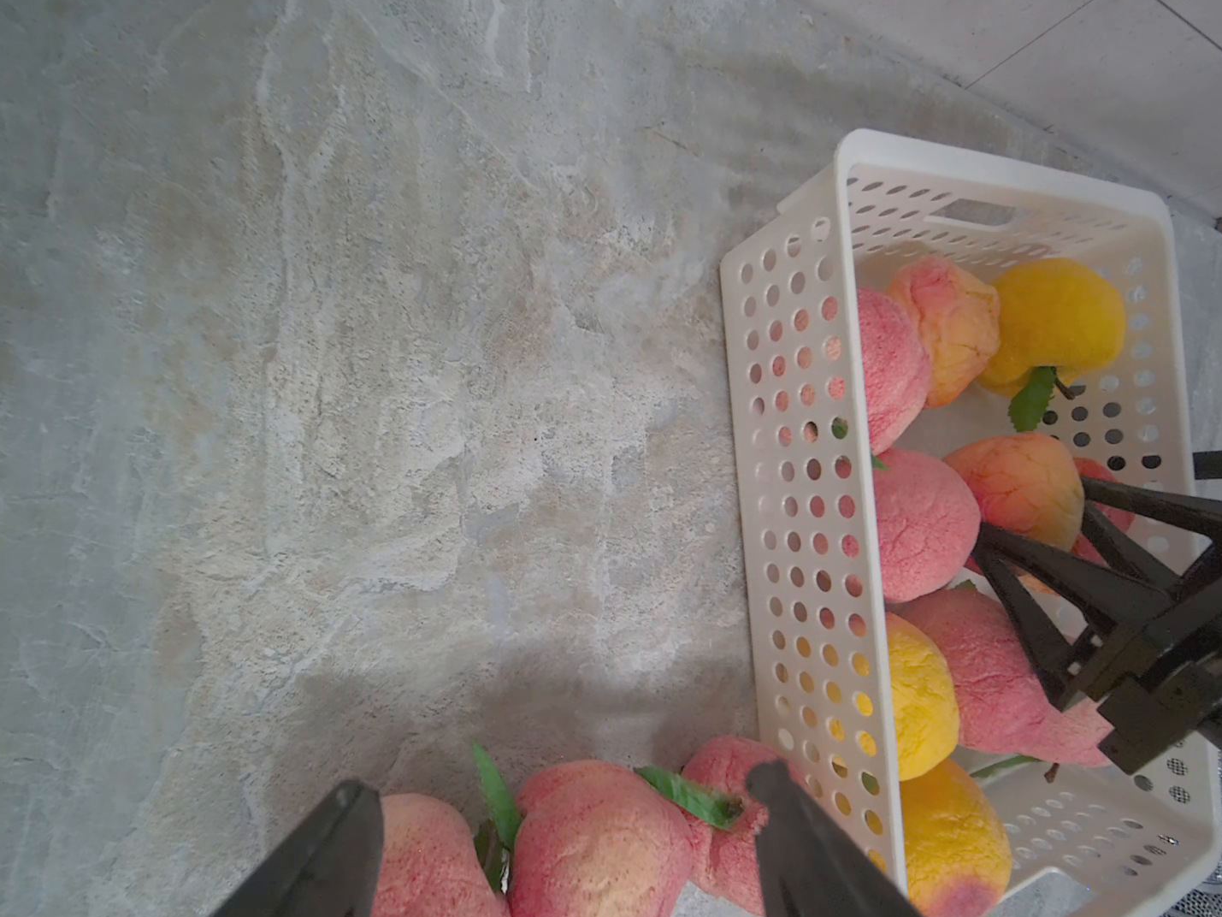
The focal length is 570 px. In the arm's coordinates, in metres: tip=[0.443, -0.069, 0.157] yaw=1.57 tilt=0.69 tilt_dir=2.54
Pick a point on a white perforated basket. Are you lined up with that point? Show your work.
White perforated basket: pixel (795, 435)
Spot straight below the gripper: (423, 638)
Offset right in the image: about 0.147 m
Offset up in the image: about 0.075 m
Image right, in the arm's axes = (cos(yaw), sin(yaw)) = (cos(1.57), sin(1.57)) = (0.001, 1.000)
Image up, in the arm's axes = (-sin(yaw), cos(yaw)) = (-1.000, 0.001)
Move = offset right * image right + offset up * image up = 0.147 * (0.001, 1.000) + 0.075 * (-1.000, 0.001) = (-0.075, 0.147) m
Target = tip + move = (0.443, -0.069) + (-0.075, 0.147) = (0.368, 0.078) m
Distance to move = sqrt((-0.075)^2 + 0.147^2) = 0.165 m
Lined up (within 0.02 m)? 0.165 >= 0.02, so no
